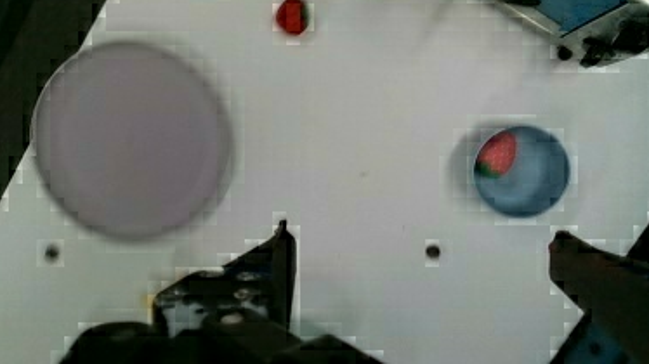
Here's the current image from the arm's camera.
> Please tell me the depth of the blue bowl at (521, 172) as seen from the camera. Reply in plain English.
The blue bowl at (521, 172) appears at a camera distance of 58.8 cm.
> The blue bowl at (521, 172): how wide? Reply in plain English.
The physical width of the blue bowl at (521, 172) comes out to 10.0 cm.
